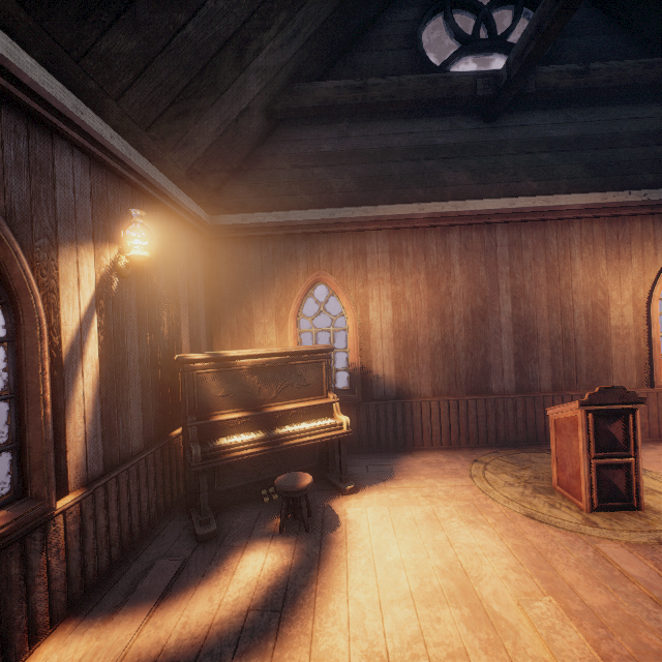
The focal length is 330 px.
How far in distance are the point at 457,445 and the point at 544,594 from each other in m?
3.11

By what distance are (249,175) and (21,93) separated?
3711mm

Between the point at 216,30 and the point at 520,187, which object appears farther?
the point at 520,187

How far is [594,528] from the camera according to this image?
10.6ft

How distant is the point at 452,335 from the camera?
5.62m

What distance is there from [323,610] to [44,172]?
3926 mm

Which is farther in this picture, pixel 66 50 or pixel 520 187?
pixel 520 187

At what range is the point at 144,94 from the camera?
3.48 meters

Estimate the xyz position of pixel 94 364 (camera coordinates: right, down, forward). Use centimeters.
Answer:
(-211, 30, 296)

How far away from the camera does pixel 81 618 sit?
2488mm

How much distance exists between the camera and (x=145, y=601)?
2.60 metres

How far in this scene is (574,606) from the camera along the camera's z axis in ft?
7.80

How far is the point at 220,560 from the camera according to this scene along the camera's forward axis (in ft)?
10.0

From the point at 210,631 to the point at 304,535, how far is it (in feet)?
3.94

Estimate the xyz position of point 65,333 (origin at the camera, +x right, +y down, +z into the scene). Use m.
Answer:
(-2.14, 0.02, 2.66)

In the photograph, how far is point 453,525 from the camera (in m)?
3.41

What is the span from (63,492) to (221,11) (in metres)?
4.80

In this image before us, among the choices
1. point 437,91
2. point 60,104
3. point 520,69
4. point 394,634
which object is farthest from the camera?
point 437,91

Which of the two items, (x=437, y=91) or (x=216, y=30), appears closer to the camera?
(x=216, y=30)

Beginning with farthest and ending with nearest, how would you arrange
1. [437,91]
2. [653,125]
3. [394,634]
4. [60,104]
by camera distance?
[653,125]
[437,91]
[60,104]
[394,634]

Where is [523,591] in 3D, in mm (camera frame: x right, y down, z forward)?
(1479, 1994, 2537)

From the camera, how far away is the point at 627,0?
5273 millimetres

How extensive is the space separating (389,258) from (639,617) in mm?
4790
